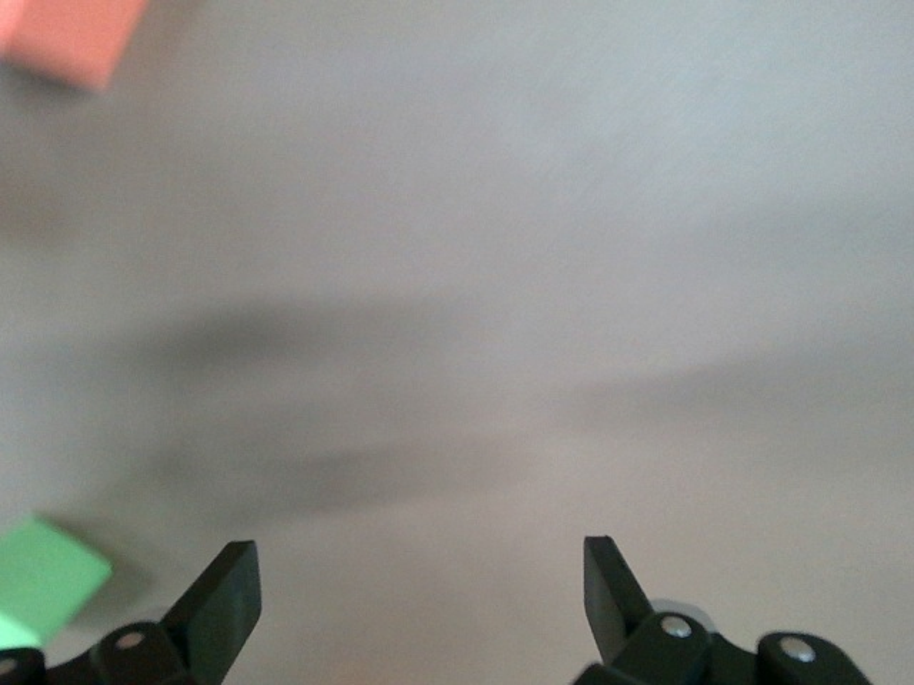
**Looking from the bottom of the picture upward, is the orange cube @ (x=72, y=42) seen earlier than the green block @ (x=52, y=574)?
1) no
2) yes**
1)

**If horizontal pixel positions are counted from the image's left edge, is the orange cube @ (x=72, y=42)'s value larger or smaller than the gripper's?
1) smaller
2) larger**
1)

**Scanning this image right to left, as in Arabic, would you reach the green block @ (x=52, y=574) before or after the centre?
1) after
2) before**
1)

